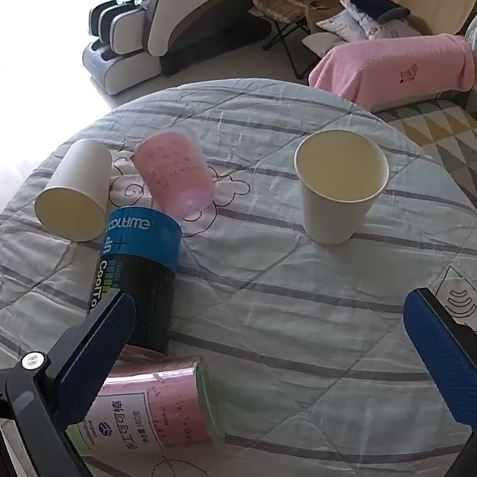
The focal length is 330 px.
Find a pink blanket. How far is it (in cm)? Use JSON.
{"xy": [369, 72], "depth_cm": 79.7}
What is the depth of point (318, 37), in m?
1.272
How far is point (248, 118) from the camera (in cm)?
39.1
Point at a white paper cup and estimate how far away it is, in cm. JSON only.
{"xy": [343, 170], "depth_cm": 24.4}
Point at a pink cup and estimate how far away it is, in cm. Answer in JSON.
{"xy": [169, 162], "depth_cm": 28.1}
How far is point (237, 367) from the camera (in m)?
0.224
